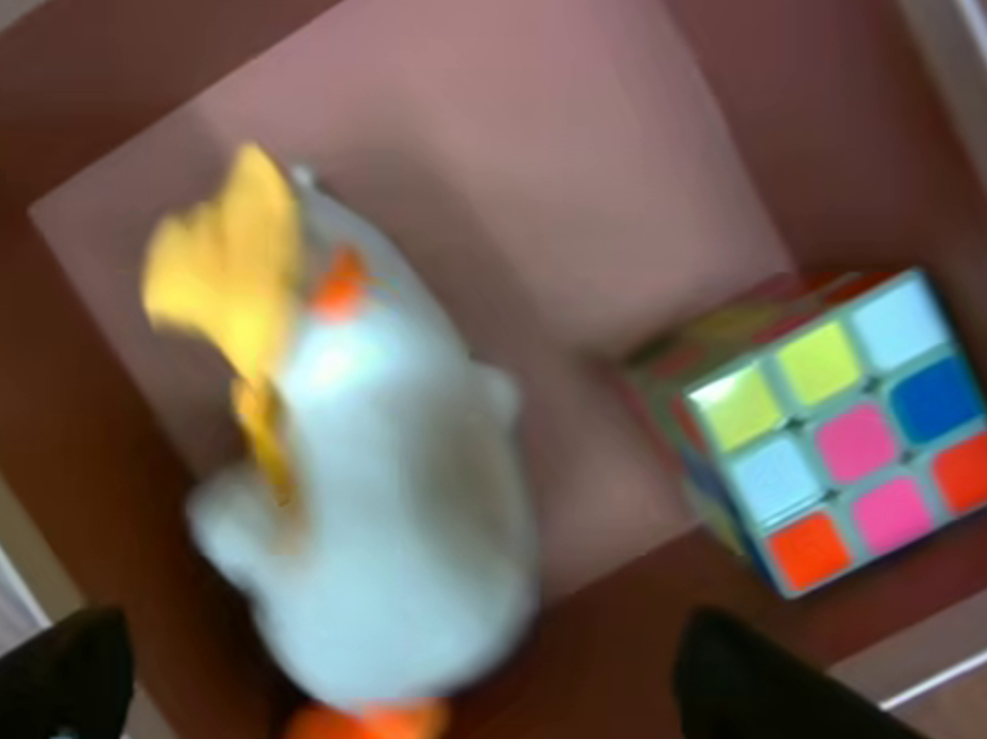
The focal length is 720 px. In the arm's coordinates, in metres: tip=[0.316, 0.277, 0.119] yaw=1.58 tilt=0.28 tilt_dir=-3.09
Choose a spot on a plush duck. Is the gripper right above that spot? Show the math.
Plush duck: at (366, 529)
Spot straight below the gripper: (396, 505)
Error right in the picture ≈ -0.006 m
Error up in the picture ≈ -0.005 m
Picture right, in the arm's axes = (cos(yaw), sin(yaw)) = (cos(1.58), sin(1.58)) = (-0.009, 1.000)
Picture up, in the arm's axes = (-sin(yaw), cos(yaw)) = (-1.000, -0.009)
Move = error right × picture right + error up × picture up = -0.006 × (-0.009, 1.000) + (-0.005) × (-1.000, -0.009) = (0.005, -0.006) m
New position = tip + move = (0.316, 0.277) + (0.005, -0.006) = (0.321, 0.271) m
Distance to move = √(0.005² + (-0.006)²) = 0.008 m
Lined up (within 0.02 m)? 0.008 < 0.02, so yes
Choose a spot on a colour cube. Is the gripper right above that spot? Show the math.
Colour cube: at (808, 397)
Spot straight below the gripper: (396, 505)
Error right in the picture ≈ 0.094 m
Error up in the picture ≈ 0.022 m
Picture right, in the arm's axes = (cos(yaw), sin(yaw)) = (cos(1.58), sin(1.58)) = (-0.009, 1.000)
Picture up, in the arm's axes = (-sin(yaw), cos(yaw)) = (-1.000, -0.009)
Move = error right × picture right + error up × picture up = 0.094 × (-0.009, 1.000) + 0.022 × (-1.000, -0.009) = (-0.023, 0.094) m
New position = tip + move = (0.316, 0.277) + (-0.023, 0.094) = (0.293, 0.371) m
Distance to move = √((-0.023)² + 0.094²) = 0.097 m
Lined up (within 0.02 m)? 0.097 ≥ 0.02, so no
